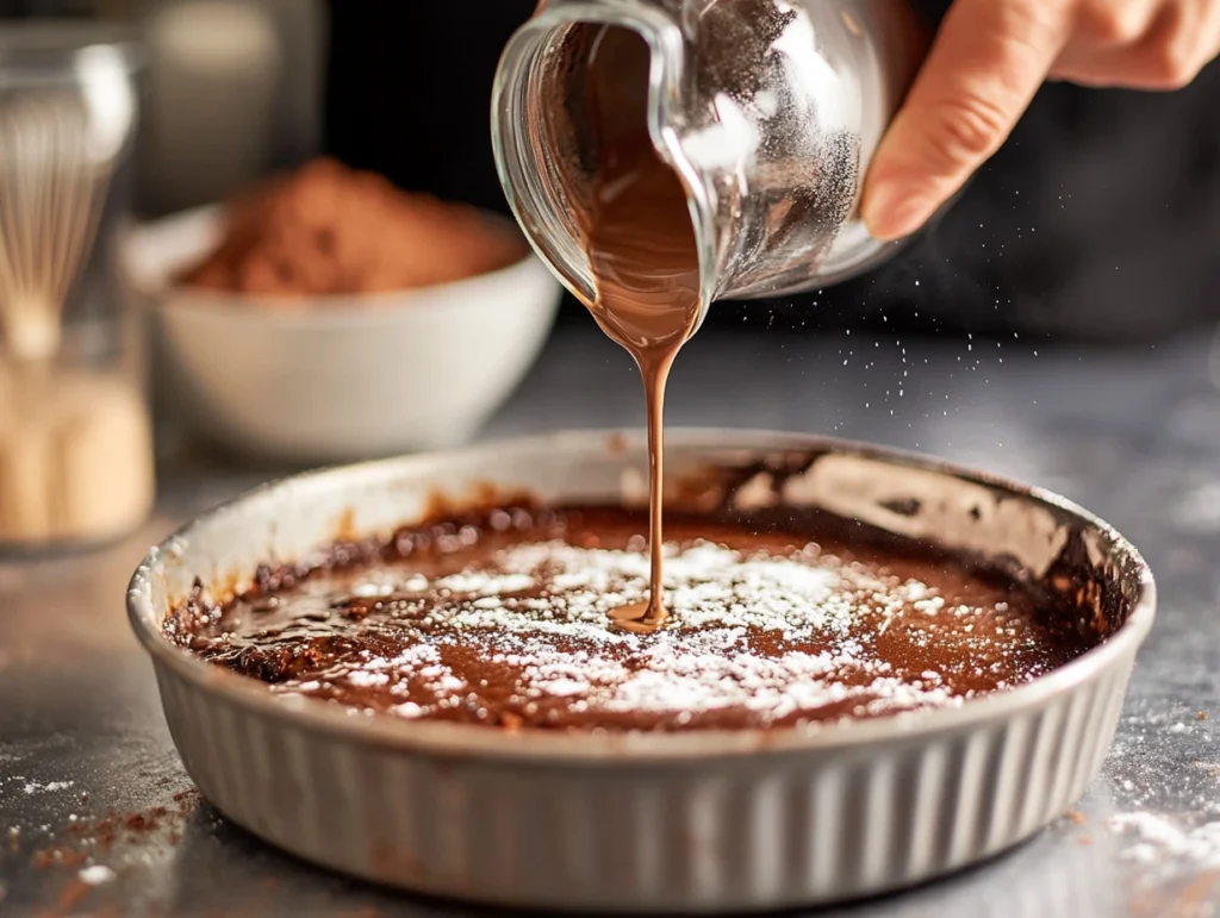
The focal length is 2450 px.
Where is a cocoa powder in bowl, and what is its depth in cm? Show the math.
Pixel: (348, 237)
Opposite edges: (180, 278), (518, 237)
Size in the image = sqrt((518 - 180)^2 + (278 - 237)^2) = 340 px
Actual size ≈ 11.8 cm
Distance = focal length * actual size / size in the image = 2450 * 11.8 / 340 = 85.0 cm
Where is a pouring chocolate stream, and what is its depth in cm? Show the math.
Pixel: (640, 262)
Opposite edges: (620, 33), (664, 618)
Size in the image = sqrt((664 - 620)^2 + (618 - 33)^2) = 587 px
Actual size ≈ 14.4 cm
Distance = focal length * actual size / size in the image = 2450 * 14.4 / 587 = 60.1 cm
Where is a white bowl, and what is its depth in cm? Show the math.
Pixel: (334, 354)
Opposite edges: (154, 339), (527, 368)
Size in the image = sqrt((527 - 154)^2 + (368 - 339)^2) = 374 px
Actual size ≈ 12.6 cm
Distance = focal length * actual size / size in the image = 2450 * 12.6 / 374 = 82.5 cm
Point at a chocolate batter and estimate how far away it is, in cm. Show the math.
Pixel: (582, 675)
Opposite edges: (172, 617), (1080, 639)
Size in the image = sqrt((1080 - 172)^2 + (639 - 617)^2) = 908 px
Actual size ≈ 23.2 cm
Distance = focal length * actual size / size in the image = 2450 * 23.2 / 908 = 62.6 cm
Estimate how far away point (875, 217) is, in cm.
60.2
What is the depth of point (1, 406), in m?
0.768
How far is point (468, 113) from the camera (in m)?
0.961
